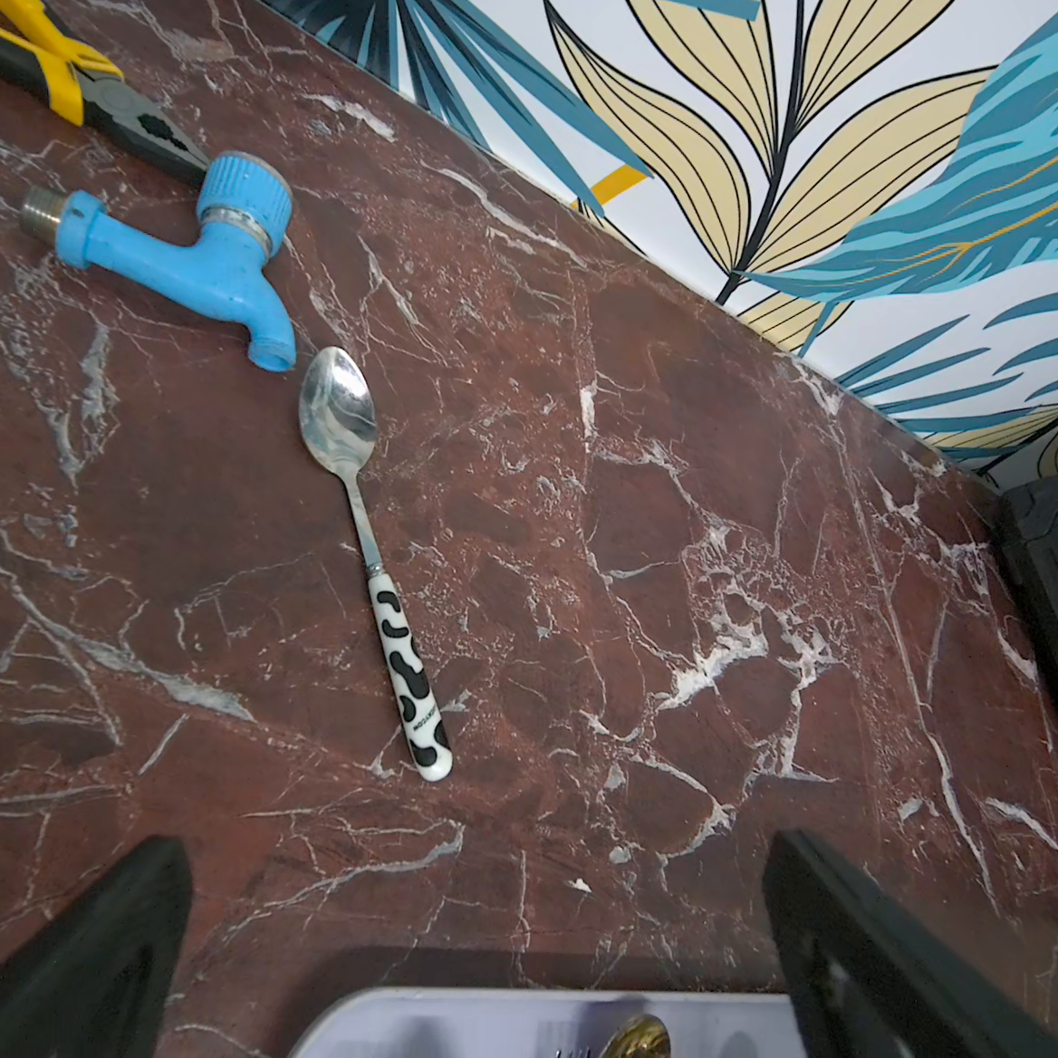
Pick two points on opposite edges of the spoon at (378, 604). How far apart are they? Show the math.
True span ~ 17.2 cm
Edges: (322, 350), (414, 764)
Span in the image = sqrt((414 - 322)**2 + (764 - 350)**2) = 424 px
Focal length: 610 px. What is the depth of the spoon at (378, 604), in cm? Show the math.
Distance = focal length * true span / span in the image = 610 * 17.2 / 424 = 24.7 cm
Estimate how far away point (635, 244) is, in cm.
50.9
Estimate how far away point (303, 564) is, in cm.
25.9
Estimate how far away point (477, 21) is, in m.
0.387
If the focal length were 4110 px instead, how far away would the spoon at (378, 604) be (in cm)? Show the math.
Distance = focal length * true span / span in the image = 4110 * 17.2 / 424 = 166.7 cm
